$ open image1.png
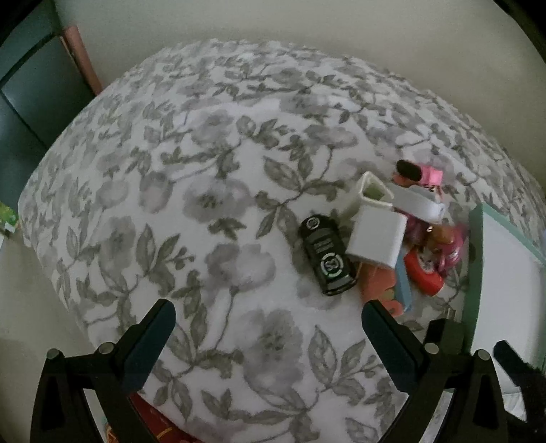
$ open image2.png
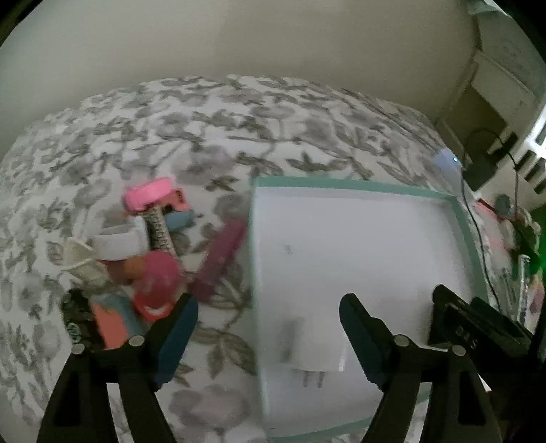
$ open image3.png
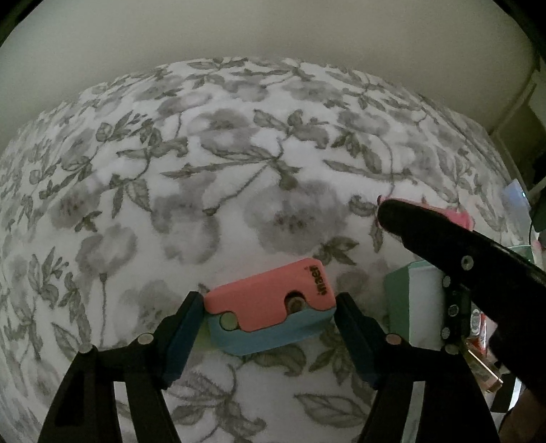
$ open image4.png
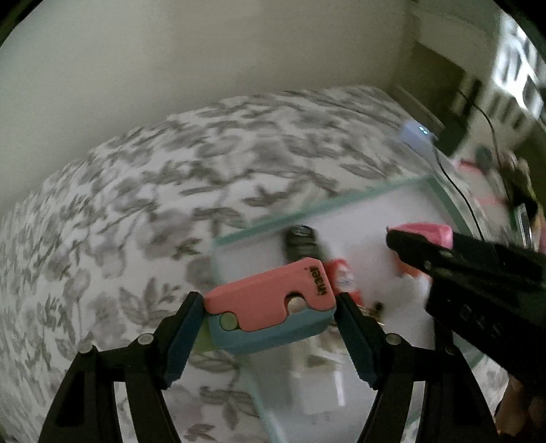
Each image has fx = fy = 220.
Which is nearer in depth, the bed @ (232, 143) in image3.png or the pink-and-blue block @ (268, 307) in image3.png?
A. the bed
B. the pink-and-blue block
B. the pink-and-blue block

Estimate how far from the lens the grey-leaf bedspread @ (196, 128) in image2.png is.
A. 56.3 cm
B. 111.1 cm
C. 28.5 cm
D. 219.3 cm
C. 28.5 cm

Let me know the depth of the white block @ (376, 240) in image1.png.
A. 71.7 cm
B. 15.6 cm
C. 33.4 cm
B. 15.6 cm

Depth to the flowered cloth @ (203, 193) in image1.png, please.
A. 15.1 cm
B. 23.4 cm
B. 23.4 cm

